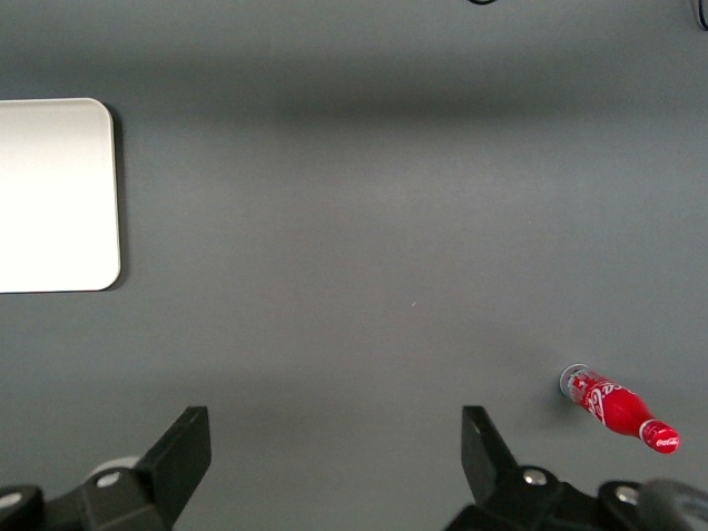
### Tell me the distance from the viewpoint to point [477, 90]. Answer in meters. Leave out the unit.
0.588

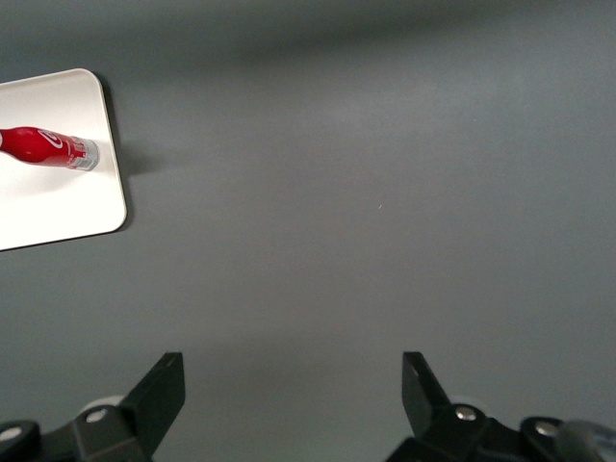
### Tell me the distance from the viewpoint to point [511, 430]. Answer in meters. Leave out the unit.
0.094

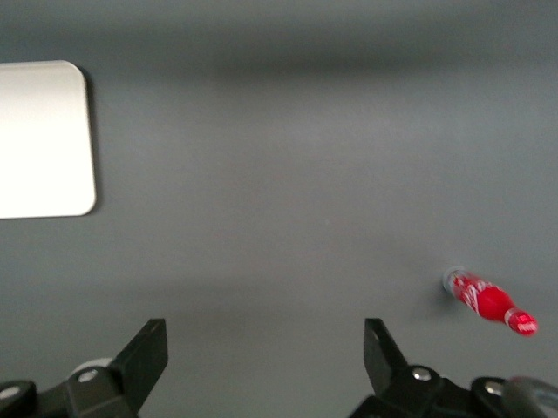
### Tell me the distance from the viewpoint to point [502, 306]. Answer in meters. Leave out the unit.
0.454

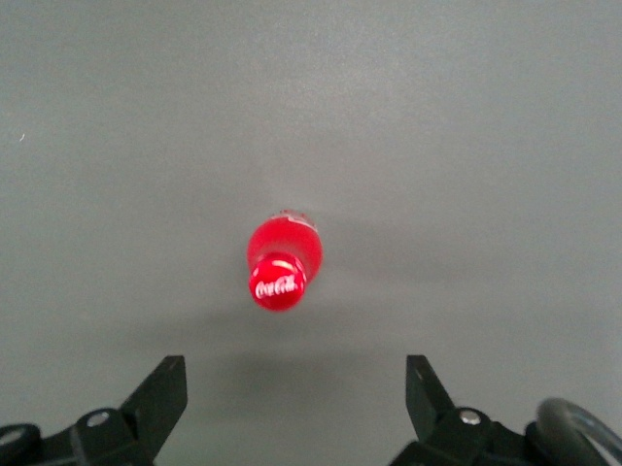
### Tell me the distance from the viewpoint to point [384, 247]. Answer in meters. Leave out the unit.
0.361

